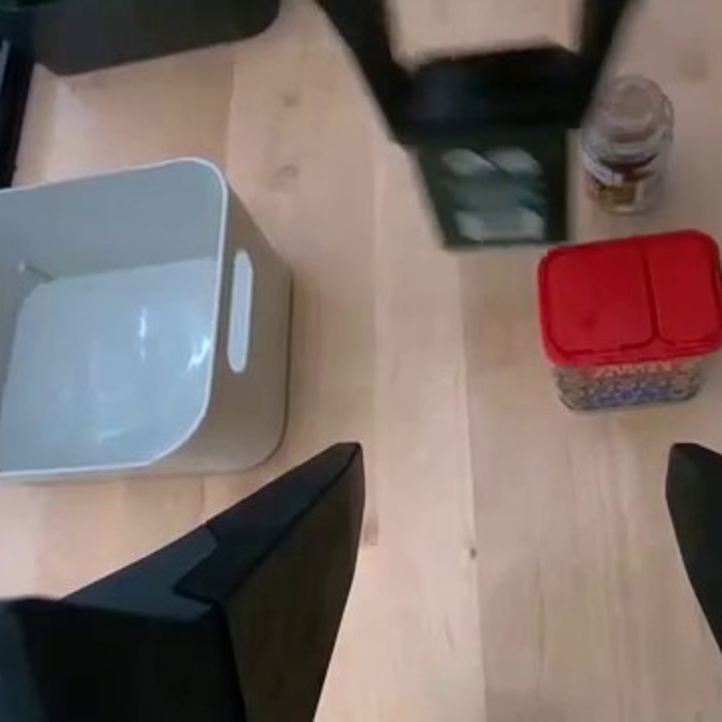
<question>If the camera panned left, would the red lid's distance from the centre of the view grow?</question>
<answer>Yes.</answer>
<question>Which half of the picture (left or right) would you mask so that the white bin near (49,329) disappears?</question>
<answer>Left.</answer>
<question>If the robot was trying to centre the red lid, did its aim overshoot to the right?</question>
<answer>No.</answer>
